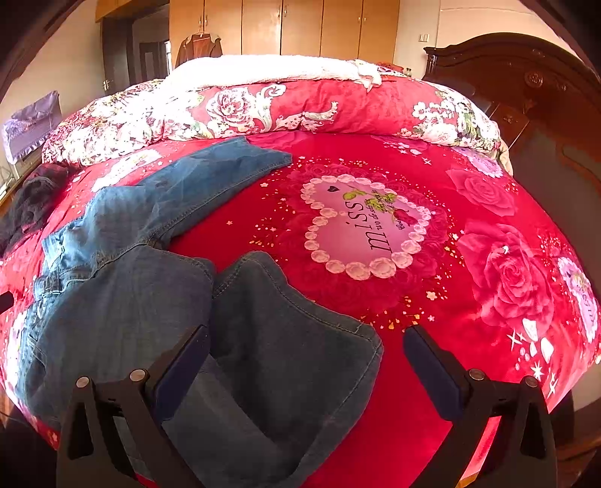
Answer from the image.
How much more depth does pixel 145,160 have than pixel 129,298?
0.278 m
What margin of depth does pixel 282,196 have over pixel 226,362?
0.174 m
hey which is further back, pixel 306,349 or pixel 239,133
pixel 239,133
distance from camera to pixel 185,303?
0.180 m
